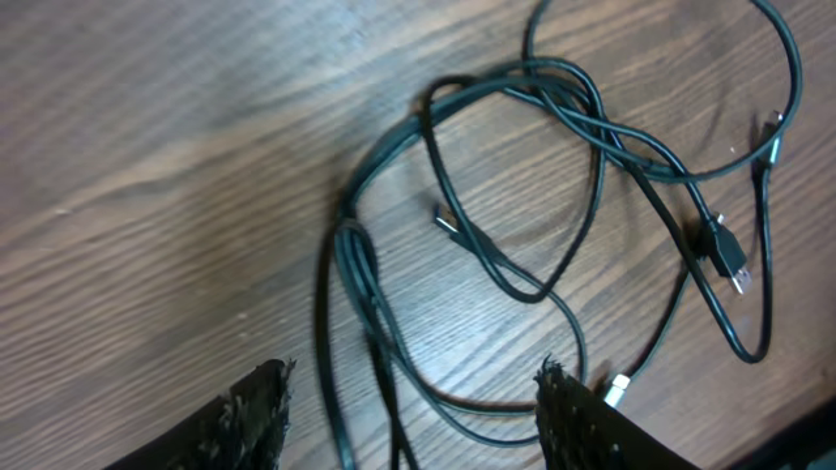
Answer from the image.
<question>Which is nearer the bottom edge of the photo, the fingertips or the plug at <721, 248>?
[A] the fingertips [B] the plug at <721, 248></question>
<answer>[A] the fingertips</answer>
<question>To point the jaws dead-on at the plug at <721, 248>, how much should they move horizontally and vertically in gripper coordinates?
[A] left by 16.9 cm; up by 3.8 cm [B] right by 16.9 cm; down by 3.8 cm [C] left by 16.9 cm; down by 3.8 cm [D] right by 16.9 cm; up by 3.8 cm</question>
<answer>[B] right by 16.9 cm; down by 3.8 cm</answer>
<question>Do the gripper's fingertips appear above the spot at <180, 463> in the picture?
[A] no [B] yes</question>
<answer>[B] yes</answer>
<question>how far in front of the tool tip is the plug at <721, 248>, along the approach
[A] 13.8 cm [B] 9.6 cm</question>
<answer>[A] 13.8 cm</answer>
